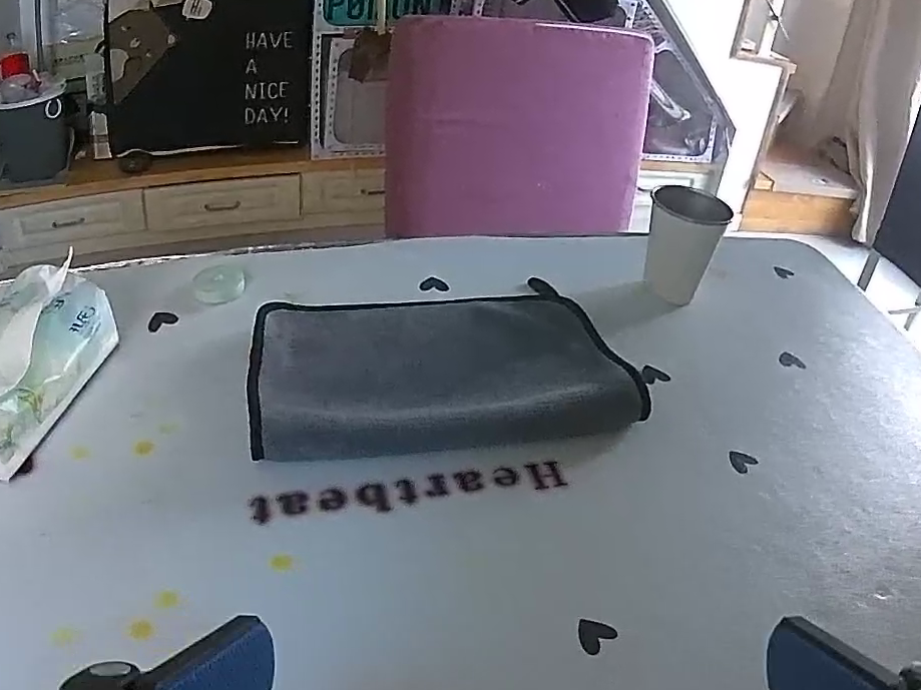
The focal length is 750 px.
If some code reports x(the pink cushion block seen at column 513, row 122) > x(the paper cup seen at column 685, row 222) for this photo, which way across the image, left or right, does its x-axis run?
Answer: left
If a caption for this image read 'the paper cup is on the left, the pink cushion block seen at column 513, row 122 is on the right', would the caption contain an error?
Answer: yes
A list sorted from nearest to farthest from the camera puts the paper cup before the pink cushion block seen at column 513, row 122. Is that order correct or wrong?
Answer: correct
